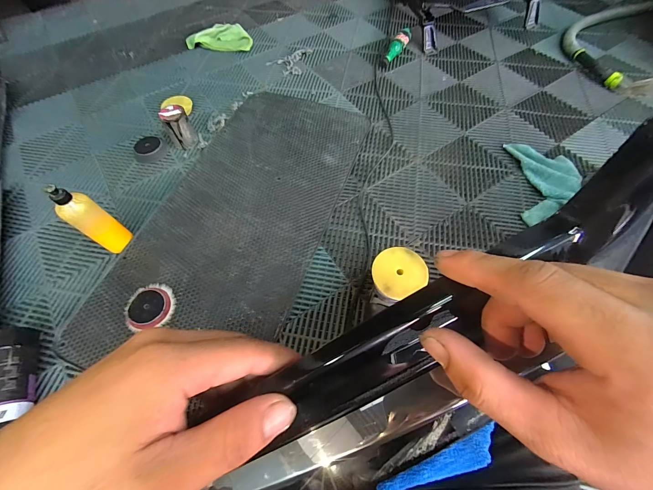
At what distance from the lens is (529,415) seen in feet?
0.383

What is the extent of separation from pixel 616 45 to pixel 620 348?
62.71 inches

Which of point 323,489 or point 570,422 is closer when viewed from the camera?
point 570,422

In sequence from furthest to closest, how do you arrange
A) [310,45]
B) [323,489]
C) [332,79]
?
[310,45], [332,79], [323,489]

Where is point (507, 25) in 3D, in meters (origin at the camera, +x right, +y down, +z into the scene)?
(0.746, -0.902, 1.177)

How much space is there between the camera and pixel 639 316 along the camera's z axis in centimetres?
9.5

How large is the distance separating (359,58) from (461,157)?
58.2 centimetres

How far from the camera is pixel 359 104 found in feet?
3.179

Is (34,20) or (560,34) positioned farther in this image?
(34,20)

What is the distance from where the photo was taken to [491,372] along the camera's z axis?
12.5 centimetres

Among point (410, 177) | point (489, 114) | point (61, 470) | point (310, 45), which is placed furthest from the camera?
point (310, 45)

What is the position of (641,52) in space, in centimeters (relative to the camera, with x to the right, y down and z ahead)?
(117.4, -71.6, 106.6)

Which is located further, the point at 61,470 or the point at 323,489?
the point at 323,489

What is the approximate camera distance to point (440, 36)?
1140 mm

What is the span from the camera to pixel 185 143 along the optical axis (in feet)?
2.830

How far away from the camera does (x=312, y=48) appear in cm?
112.9

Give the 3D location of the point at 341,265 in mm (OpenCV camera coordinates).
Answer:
(35, 50, 690)

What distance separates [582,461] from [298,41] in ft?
4.595

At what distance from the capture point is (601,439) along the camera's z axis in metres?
0.104

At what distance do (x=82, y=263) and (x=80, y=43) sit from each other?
111.6 cm

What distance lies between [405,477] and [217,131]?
0.961 m

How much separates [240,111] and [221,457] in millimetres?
1003

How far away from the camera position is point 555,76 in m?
1.007
